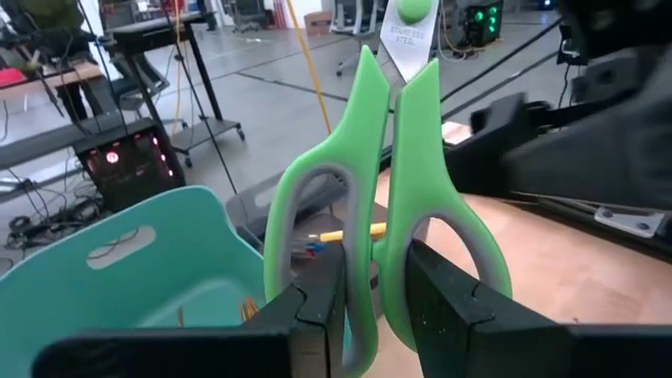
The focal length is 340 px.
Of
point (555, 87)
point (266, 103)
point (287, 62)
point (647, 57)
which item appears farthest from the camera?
point (287, 62)

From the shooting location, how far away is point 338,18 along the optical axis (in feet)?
12.362

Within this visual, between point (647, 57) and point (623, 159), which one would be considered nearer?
point (623, 159)

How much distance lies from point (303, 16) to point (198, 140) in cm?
386.7

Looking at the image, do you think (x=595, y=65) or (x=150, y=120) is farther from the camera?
(x=150, y=120)

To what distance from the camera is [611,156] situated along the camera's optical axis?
102mm

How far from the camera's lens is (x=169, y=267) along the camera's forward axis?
357 millimetres

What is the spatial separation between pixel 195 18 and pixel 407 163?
2.597 meters

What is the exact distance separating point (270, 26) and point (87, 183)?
4.768 meters

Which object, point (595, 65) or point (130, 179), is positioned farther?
point (130, 179)

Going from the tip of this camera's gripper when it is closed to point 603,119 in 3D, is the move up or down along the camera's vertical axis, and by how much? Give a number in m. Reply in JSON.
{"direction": "up", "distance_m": 0.042}

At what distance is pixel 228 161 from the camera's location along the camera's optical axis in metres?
2.672

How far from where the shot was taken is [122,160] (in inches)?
83.74

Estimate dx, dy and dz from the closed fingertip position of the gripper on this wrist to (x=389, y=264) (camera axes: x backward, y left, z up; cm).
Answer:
(1.5, -0.4, -0.1)

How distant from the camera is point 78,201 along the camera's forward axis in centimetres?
239.8

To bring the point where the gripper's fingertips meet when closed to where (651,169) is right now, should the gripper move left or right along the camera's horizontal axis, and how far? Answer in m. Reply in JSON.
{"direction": "right", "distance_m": 0.082}

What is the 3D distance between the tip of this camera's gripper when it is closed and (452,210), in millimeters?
29

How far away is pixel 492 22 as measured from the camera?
13.436ft

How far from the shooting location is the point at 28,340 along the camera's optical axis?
0.852ft

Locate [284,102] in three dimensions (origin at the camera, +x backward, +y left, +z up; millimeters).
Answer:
(-3627, 584, 968)

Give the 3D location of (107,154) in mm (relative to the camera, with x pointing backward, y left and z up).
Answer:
(-2066, 1417, 235)

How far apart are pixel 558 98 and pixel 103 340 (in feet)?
10.537

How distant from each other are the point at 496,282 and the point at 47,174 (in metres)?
3.154

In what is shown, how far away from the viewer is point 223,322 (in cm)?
34.3

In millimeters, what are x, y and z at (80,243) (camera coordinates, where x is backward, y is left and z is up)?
(-303, 232, -45)

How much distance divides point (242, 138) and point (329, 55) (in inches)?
101.35

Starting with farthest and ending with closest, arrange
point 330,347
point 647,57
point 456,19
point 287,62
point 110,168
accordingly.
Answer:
1. point 287,62
2. point 456,19
3. point 110,168
4. point 647,57
5. point 330,347
